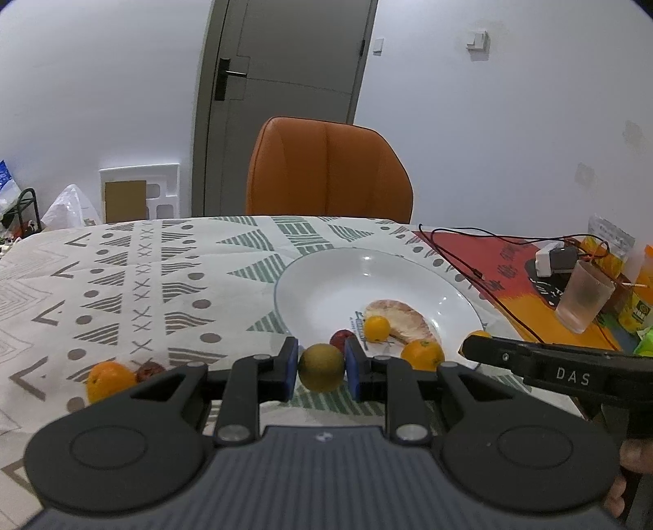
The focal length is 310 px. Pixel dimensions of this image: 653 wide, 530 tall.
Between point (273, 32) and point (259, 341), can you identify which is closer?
point (259, 341)

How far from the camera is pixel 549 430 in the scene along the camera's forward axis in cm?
4.9

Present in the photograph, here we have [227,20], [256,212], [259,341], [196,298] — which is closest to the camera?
[259,341]

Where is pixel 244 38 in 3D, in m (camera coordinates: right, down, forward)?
(-0.405, -1.193, 1.164)

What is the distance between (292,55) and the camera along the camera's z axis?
1.31m

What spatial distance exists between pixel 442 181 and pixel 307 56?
39.69 inches

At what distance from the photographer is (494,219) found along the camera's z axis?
0.90m

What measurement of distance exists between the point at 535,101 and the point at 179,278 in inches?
40.41

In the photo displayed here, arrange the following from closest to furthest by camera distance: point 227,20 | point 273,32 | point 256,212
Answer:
1. point 256,212
2. point 227,20
3. point 273,32

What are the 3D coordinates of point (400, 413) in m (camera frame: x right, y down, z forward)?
(0.019, 0.035, 0.068)

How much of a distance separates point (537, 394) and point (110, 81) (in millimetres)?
1856

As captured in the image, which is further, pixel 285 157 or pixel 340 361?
pixel 285 157

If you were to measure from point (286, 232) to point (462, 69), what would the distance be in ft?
3.32

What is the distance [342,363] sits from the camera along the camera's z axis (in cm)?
13.3

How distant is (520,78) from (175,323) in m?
1.10

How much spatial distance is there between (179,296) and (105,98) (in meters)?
1.53

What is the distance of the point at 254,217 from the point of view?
0.48 meters

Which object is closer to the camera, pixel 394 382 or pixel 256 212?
pixel 394 382

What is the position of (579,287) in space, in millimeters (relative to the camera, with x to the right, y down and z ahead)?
(417, 25, 364)

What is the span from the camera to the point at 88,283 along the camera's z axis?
0.27 metres

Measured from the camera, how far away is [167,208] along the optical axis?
147.8cm

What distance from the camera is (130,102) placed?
1125 millimetres

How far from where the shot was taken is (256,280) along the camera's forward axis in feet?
1.08
